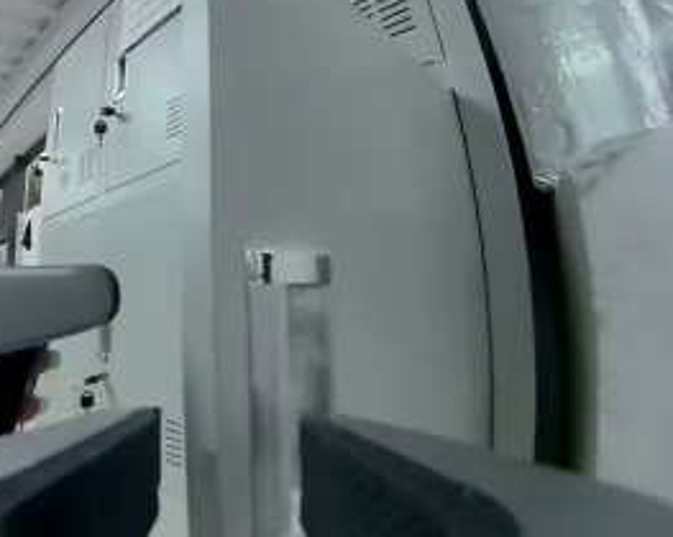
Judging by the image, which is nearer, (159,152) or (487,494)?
(487,494)

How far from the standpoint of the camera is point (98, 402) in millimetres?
506

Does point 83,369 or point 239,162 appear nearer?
point 239,162

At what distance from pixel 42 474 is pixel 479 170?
0.321 meters

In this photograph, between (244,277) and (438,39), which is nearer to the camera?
(244,277)

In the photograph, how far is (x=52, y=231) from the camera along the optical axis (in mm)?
663

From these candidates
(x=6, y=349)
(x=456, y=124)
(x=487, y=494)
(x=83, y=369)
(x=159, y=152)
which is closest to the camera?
(x=487, y=494)

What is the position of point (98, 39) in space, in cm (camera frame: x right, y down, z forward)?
(-48.2, -48.7, 62.2)

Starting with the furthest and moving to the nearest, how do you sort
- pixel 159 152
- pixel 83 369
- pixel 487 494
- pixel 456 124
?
pixel 83 369 > pixel 159 152 > pixel 456 124 > pixel 487 494

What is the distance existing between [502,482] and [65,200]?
2.699ft

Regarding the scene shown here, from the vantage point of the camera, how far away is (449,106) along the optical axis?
29.5 cm

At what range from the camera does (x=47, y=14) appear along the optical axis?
4.940ft

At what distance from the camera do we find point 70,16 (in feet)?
4.711

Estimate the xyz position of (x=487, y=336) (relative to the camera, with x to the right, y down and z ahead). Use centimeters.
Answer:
(11.4, 5.1, 29.5)

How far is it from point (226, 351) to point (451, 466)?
0.062 meters

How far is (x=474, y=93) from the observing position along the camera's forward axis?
0.303 meters

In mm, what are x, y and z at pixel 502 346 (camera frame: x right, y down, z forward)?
(125, 59, 292)

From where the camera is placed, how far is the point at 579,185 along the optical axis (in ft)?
0.732

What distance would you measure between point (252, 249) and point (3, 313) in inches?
3.32

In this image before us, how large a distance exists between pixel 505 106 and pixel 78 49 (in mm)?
887

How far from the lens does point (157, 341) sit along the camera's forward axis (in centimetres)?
47.3

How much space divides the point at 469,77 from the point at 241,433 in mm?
318

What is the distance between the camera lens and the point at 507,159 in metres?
0.293
